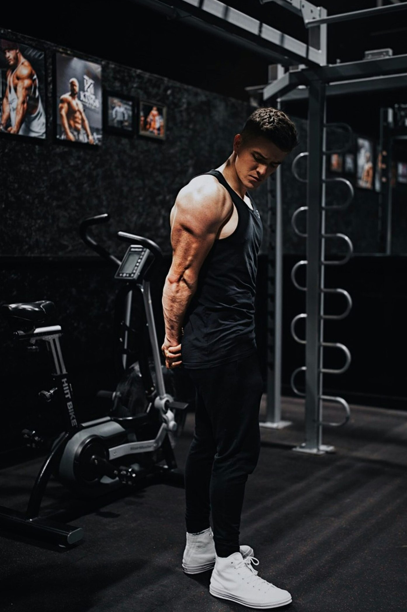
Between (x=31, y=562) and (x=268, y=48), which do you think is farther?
(x=268, y=48)

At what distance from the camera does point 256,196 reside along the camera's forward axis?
18.8ft

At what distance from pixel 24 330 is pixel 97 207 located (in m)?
1.55

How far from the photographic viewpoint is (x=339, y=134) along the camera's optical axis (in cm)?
715

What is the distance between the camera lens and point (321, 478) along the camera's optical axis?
3.65 m

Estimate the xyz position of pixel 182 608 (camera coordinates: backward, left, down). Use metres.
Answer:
(-2.25, 0.07, 0.98)

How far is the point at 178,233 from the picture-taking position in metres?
2.17

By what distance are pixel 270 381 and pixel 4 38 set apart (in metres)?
2.56

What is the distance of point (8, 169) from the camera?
3693 millimetres

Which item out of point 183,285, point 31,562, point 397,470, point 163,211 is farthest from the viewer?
point 163,211

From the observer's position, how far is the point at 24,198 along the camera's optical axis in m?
3.79

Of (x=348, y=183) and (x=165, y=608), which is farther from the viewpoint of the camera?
(x=348, y=183)

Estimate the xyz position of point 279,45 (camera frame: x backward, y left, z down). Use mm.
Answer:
(-3384, -365, -1250)

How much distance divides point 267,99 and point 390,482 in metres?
2.22

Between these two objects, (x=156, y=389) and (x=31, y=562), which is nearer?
(x=31, y=562)

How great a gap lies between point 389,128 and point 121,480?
423cm

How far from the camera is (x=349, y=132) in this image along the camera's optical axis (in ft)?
12.9

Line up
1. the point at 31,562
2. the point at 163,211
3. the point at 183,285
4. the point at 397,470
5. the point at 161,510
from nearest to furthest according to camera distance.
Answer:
the point at 183,285, the point at 31,562, the point at 161,510, the point at 397,470, the point at 163,211

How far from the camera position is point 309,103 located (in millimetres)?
3895

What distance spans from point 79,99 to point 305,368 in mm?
2032

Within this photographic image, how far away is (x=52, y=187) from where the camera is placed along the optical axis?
3970 millimetres

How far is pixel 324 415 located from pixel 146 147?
2220mm

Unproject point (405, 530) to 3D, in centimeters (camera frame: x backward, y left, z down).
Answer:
(-297, -86, 95)
